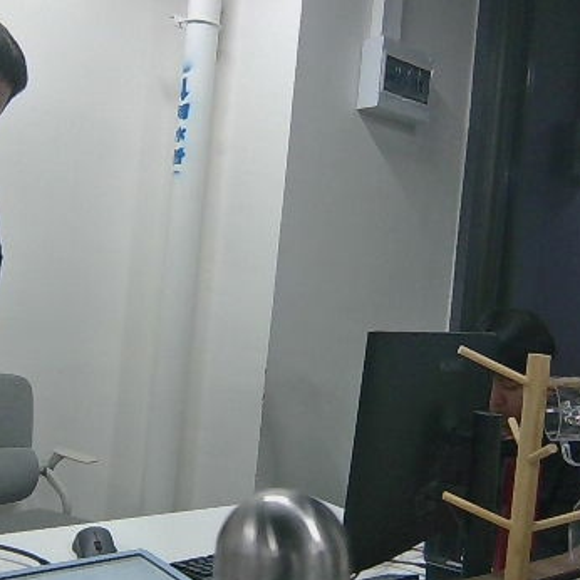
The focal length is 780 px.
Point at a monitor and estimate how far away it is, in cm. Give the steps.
Pixel: (423, 445)
Opposite edges: (419, 542), (430, 333)
Apparent size = √((430 - 419)² + (542 - 333)²) = 209 px
Actual size ≈ 31.3 cm
Distance from the camera = focal length × actual size / apparent size = 780 × 31.3 / 209 = 116.8 cm
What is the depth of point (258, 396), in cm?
251.6
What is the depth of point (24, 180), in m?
2.688
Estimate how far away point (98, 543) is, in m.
1.337
